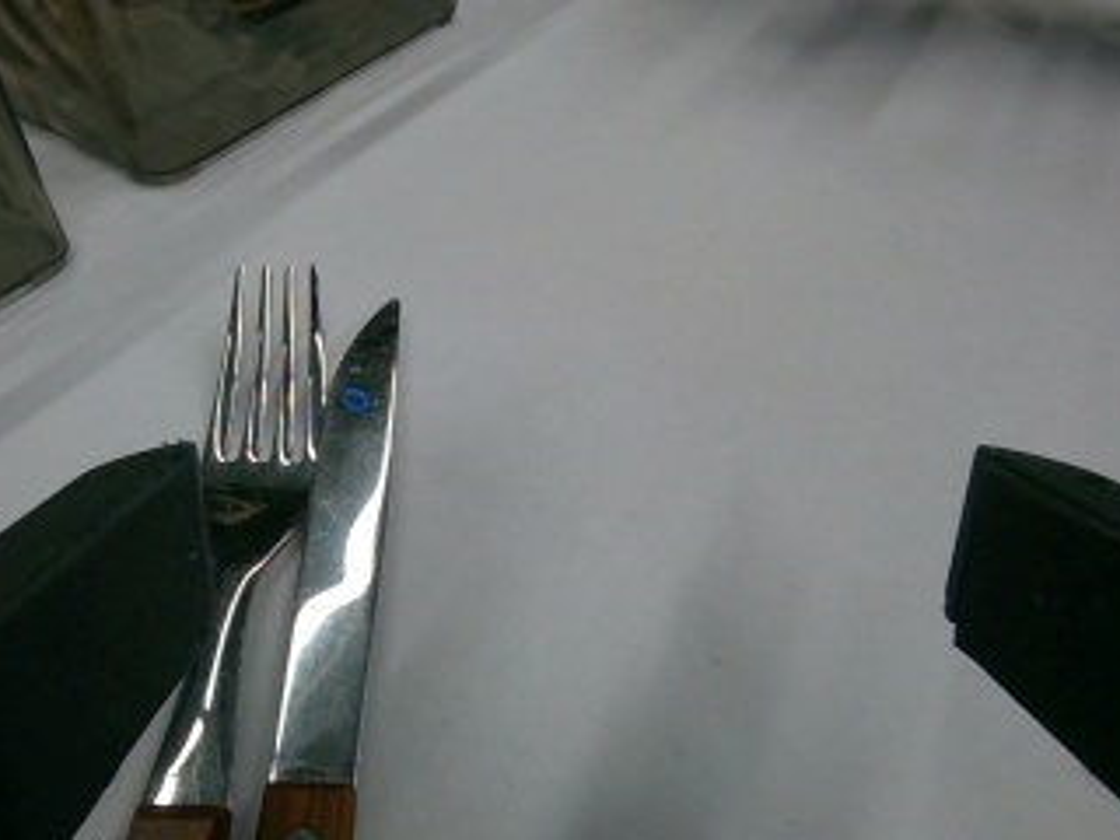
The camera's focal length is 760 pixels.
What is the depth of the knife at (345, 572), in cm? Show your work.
Actual span ≈ 1.3 cm
Edge pixels: (304, 567), (377, 576)
Span in pixels = √((377 - 304)² + (576 - 567)²) = 74 px
Depth = focal length × actual span / span in pixels = 760 × 1.3 / 74 = 13.4 cm
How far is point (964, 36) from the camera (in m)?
0.325
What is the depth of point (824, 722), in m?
0.132
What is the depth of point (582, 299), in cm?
19.6
